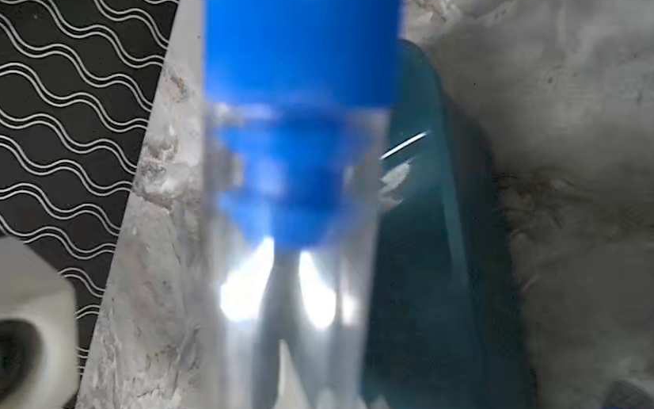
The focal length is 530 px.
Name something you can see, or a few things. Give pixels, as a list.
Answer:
- held test tube (287,316)

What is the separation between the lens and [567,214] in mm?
241

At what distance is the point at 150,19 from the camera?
727 mm

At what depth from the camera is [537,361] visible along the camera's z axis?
228 mm

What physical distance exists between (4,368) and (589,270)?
21.4 centimetres

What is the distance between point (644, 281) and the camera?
8.32 inches

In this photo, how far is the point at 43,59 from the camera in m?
0.643

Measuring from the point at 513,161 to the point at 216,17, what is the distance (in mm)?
230

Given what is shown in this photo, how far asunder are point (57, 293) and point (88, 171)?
0.650m

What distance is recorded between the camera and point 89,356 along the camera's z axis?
61.8 cm

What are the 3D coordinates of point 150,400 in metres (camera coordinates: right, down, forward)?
(-0.169, 0.174, 0.470)

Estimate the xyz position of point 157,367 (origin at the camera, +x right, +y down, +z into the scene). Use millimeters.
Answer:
(-163, 145, 478)

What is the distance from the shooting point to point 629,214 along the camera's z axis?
0.223 metres

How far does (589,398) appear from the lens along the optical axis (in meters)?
0.210
